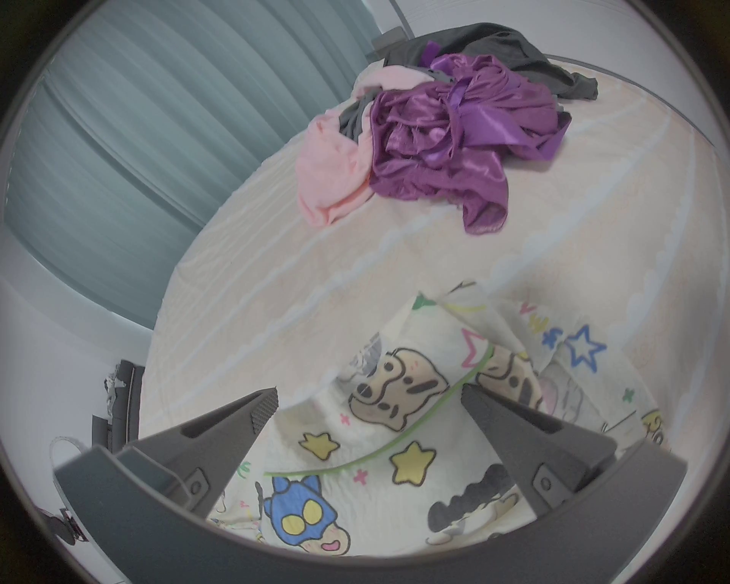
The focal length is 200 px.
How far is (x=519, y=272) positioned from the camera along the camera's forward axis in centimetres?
10.4

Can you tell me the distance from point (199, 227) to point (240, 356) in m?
1.508

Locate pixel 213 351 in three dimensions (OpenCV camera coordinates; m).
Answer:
(-0.221, 0.085, 0.238)

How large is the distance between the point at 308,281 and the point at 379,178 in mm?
129

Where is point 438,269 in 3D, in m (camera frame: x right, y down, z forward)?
(0.052, -0.016, 0.133)

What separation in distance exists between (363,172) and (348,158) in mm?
40

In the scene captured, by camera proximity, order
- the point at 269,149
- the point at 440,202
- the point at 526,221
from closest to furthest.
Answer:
the point at 526,221 → the point at 440,202 → the point at 269,149

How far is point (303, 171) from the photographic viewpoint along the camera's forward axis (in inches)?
8.59

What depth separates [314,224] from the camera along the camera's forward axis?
23.5 cm

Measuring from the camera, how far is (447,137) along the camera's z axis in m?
0.131

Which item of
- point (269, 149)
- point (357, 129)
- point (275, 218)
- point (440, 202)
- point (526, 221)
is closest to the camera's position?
point (526, 221)

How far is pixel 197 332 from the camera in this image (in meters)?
0.304

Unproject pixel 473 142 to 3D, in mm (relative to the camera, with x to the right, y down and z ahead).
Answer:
(93, -128, 129)

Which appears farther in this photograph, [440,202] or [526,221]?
[440,202]

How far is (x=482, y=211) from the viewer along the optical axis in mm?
127

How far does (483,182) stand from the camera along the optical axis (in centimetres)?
12.3

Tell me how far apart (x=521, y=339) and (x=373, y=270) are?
0.114 meters

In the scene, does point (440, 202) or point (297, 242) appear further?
point (297, 242)

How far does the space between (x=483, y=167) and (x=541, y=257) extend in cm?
9.3

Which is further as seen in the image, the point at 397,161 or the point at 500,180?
the point at 397,161

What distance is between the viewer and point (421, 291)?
0.133 meters

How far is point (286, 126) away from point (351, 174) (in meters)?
1.228

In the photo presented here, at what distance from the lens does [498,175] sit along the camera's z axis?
0.132 metres
